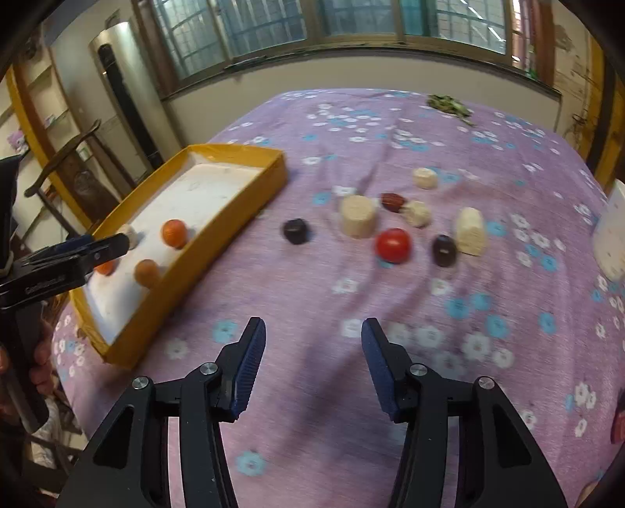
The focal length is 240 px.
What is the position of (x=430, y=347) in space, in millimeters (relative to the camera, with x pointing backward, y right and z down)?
(-150, 86, 63)

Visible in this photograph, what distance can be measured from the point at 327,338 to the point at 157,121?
2.020 meters

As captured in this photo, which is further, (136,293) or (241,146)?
(241,146)

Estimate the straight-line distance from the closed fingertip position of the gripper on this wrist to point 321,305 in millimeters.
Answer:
59

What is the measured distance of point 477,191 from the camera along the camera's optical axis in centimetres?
23.1

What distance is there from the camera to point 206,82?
48.10 inches

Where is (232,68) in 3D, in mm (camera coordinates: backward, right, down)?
(-1070, -481, -1184)

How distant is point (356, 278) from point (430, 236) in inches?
3.38

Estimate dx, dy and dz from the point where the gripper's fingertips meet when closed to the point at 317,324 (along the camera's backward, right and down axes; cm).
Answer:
(-4.9, 0.4, 1.2)

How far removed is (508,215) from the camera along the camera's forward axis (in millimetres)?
203

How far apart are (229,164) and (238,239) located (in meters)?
0.171

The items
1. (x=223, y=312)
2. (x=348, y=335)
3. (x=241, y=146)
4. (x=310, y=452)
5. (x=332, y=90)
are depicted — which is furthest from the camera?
(x=332, y=90)

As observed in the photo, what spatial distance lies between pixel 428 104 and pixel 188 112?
182.4cm

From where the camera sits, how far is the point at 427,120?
369 mm

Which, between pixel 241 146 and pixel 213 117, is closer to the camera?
pixel 241 146

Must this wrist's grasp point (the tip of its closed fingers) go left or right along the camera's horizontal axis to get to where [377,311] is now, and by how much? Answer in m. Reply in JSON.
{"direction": "right", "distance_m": 0.050}

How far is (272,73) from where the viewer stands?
108.4cm

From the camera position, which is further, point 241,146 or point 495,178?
point 241,146

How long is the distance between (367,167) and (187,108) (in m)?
1.897

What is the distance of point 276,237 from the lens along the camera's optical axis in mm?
243

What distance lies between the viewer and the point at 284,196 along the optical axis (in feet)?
0.934

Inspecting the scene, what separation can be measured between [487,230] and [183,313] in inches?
12.47

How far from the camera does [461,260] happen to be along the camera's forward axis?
0.185m

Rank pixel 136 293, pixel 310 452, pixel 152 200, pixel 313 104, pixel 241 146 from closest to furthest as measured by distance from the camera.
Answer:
pixel 310 452, pixel 136 293, pixel 241 146, pixel 152 200, pixel 313 104

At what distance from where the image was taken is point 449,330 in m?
0.153

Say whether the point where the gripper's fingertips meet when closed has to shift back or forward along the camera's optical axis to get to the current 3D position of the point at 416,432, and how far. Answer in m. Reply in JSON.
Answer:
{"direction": "back", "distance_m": 0.080}

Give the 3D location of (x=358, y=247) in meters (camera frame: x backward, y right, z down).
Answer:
(-0.215, 0.043, -0.012)
